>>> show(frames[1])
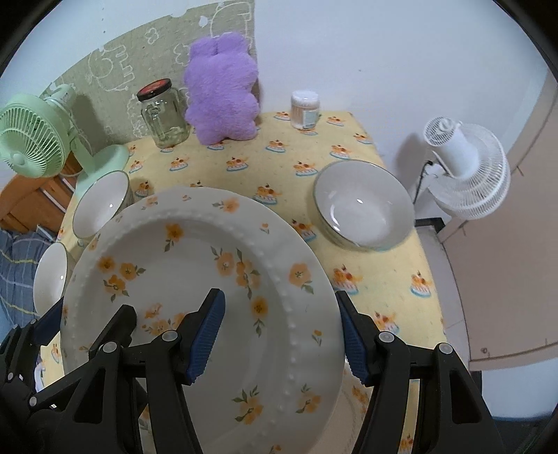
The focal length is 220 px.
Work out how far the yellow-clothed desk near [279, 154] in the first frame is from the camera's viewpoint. 35.9 centimeters
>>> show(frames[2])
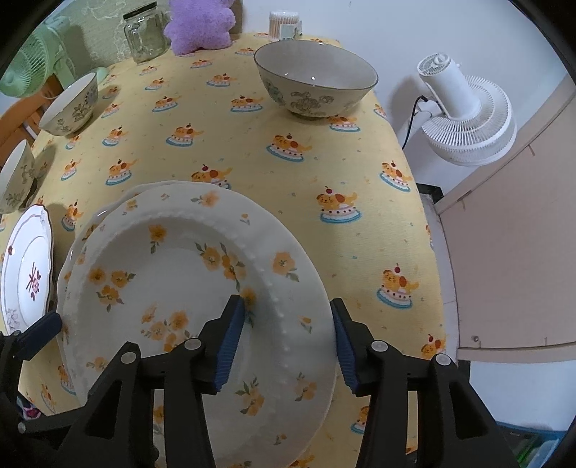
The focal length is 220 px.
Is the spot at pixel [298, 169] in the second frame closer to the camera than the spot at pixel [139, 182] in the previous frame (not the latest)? Yes
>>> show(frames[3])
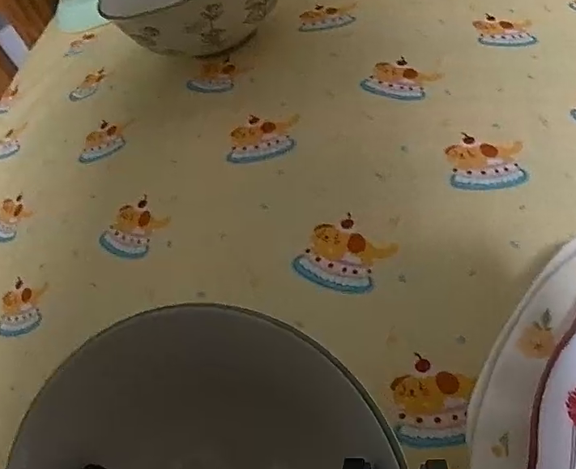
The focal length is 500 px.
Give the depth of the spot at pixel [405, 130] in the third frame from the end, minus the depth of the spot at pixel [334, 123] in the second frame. 27.7 centimeters
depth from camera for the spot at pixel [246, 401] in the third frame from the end 9.7 centimeters
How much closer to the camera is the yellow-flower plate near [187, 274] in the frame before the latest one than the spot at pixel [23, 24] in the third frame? 43.0 centimeters
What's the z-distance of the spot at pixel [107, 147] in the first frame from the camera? 38.9 centimeters
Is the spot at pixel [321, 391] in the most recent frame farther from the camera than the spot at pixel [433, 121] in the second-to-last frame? No
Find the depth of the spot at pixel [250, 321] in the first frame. 11.8 centimeters
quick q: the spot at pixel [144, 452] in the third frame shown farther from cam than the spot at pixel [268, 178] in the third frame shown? No
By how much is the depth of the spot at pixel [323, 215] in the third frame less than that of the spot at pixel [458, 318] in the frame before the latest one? 66.2 centimeters
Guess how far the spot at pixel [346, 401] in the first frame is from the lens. 17.9 centimeters
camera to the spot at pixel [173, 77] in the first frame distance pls 31.7 centimeters
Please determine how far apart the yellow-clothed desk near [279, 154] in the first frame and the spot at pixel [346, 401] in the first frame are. 38.2 centimeters
